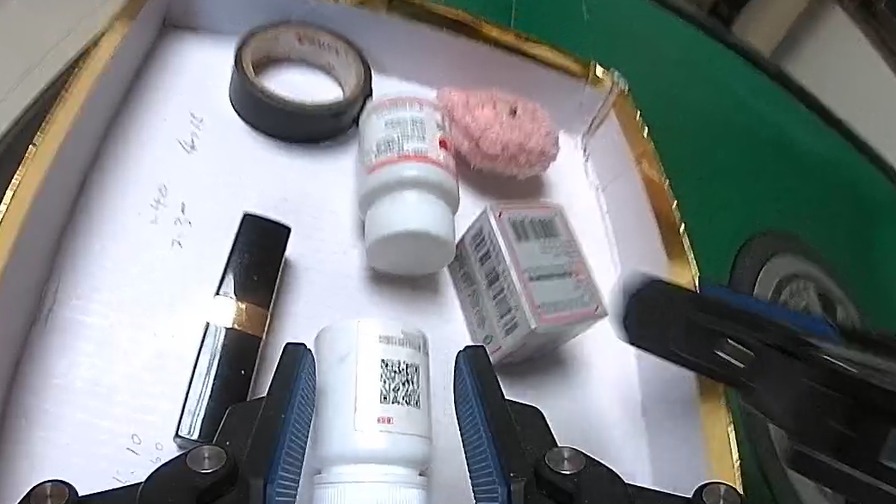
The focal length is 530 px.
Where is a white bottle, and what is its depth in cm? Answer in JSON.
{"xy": [410, 192], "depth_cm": 16.8}
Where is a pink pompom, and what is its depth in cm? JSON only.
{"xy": [500, 133], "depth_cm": 20.5}
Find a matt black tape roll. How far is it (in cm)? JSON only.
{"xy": [304, 122], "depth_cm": 19.6}
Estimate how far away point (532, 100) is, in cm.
25.5
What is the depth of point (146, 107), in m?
0.191
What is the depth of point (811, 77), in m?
1.411
